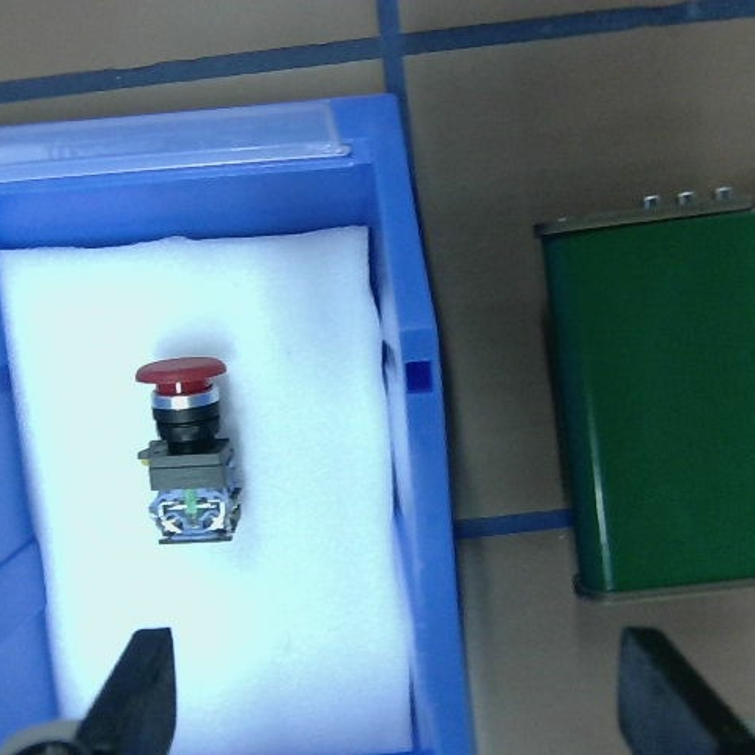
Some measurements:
(1) Find: distance between gripper tips and the red-capped button.
Options: 172 mm | 61 mm | 288 mm | 103 mm
Solution: 172 mm
